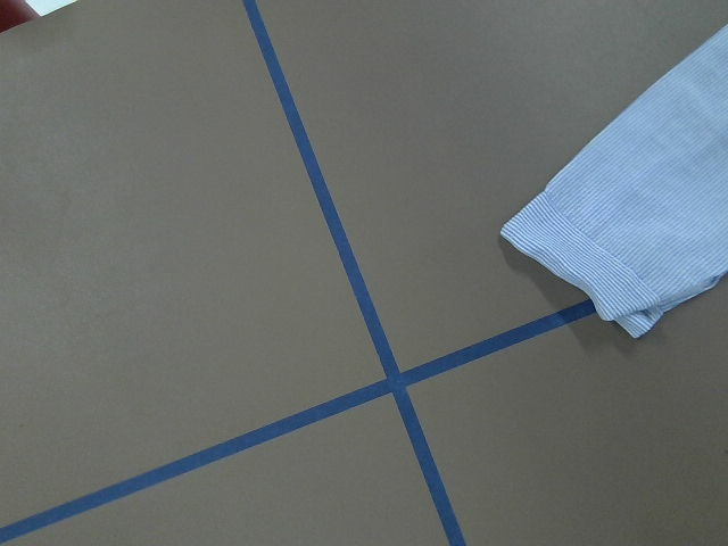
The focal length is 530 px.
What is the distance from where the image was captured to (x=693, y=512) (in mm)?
329

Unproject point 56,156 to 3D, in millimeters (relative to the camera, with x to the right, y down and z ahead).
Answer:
(-247, -96, 424)

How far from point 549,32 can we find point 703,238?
0.631 feet

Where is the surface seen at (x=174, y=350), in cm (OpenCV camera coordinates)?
(-13.6, 5.4, 38.0)

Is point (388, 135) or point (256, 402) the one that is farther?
point (388, 135)

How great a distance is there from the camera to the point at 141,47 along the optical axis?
0.439m

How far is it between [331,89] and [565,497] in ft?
1.104

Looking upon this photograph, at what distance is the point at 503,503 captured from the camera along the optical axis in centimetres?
34.0

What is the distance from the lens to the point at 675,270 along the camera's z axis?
1.164 ft

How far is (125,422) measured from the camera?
0.372 metres

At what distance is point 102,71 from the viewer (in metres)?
0.438

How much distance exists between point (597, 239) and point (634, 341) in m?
0.073

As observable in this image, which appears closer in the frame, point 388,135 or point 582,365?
point 582,365

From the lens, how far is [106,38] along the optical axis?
445mm

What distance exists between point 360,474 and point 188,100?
31.5 cm

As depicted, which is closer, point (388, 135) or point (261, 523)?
point (261, 523)

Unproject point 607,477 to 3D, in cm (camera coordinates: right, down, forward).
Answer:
(15.6, 12.9, 33.8)

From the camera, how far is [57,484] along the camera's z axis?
366 mm

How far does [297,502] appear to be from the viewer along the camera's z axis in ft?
1.150

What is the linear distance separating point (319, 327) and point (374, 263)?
61 mm

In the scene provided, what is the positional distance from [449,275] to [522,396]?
95 mm
